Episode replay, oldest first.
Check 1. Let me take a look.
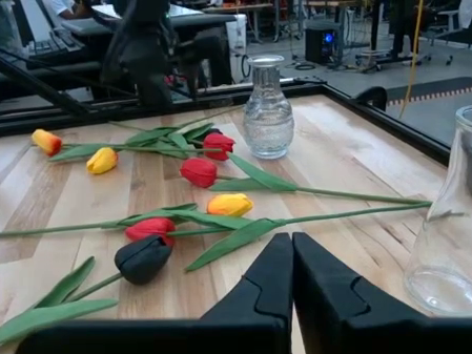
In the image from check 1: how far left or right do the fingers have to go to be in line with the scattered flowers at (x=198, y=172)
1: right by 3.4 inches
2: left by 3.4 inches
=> 2
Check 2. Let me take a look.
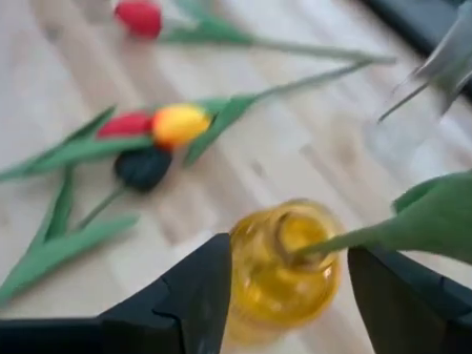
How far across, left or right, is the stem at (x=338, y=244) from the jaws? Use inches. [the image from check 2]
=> Right by 0.6 inches
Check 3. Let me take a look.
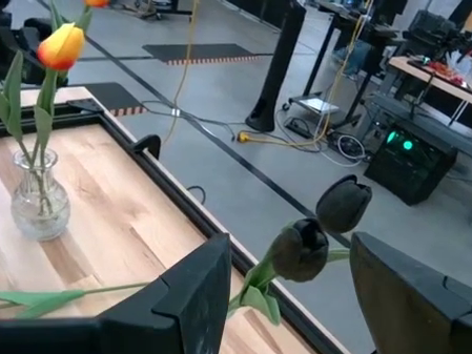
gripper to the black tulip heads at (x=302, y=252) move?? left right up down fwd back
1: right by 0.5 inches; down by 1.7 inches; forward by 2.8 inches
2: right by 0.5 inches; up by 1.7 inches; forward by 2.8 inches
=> 1
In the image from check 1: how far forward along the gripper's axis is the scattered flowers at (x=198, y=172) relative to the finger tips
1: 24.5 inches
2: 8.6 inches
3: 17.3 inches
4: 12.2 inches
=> 4
